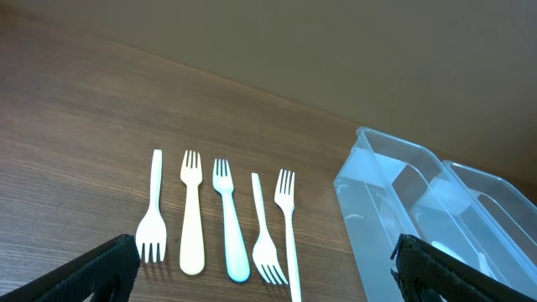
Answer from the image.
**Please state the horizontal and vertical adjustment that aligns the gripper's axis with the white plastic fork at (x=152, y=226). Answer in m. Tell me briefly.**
The gripper should go 0.111 meters left and 0.106 meters down.

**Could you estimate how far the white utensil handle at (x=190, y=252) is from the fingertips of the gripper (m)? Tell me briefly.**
I estimate 0.185 meters.

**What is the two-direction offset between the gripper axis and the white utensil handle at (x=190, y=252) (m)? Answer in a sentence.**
It's 0.073 meters left and 0.124 meters down in the gripper's frame.

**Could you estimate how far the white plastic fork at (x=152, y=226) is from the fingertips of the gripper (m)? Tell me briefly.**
I estimate 0.201 meters.

